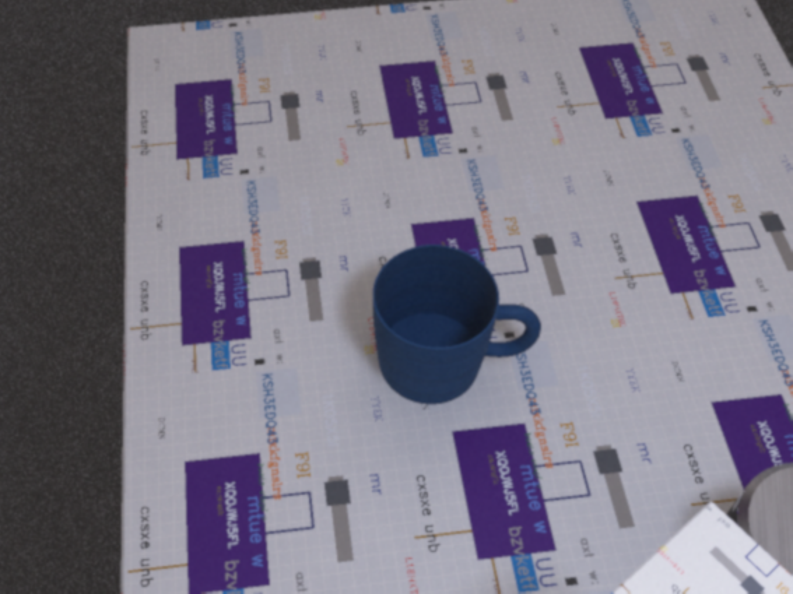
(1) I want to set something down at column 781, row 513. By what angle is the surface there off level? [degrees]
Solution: 0 degrees
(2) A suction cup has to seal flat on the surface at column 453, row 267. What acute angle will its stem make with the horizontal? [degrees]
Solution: 2 degrees
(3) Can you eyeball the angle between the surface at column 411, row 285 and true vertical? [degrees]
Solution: 4 degrees
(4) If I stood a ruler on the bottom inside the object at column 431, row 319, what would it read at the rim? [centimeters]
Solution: 7 cm
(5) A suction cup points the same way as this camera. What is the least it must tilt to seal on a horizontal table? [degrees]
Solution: 34 degrees
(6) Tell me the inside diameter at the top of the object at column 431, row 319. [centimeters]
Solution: 7 cm
